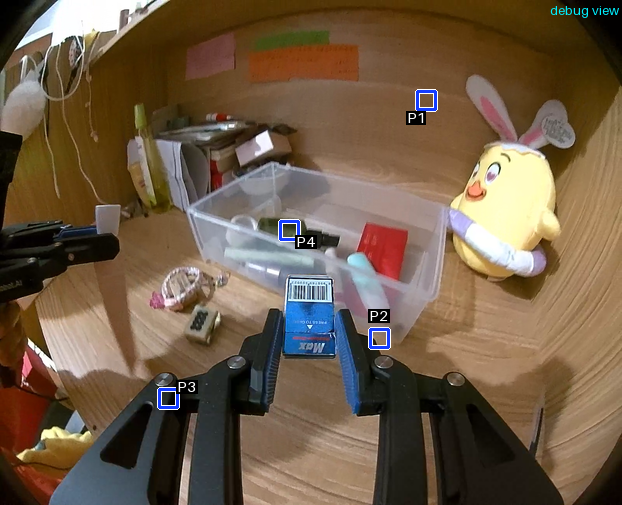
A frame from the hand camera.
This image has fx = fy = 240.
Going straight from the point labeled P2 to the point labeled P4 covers 15.1 cm.
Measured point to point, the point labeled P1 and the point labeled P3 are 41.5 cm apart.
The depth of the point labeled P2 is 20.6 cm.
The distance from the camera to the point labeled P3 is 5.6 cm.
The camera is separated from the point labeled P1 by 26.9 cm.
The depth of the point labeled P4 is 27.0 cm.
